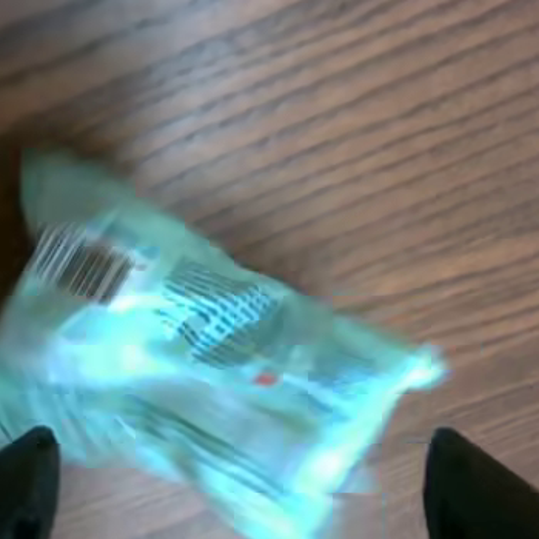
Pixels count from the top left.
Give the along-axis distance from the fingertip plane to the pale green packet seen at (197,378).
roughly 3.7 cm
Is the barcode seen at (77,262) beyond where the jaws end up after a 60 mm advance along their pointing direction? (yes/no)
no
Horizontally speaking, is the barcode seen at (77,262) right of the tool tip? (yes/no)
no
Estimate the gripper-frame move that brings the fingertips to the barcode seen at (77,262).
left by 3.6 cm, then up by 2.5 cm, then forward by 3.4 cm
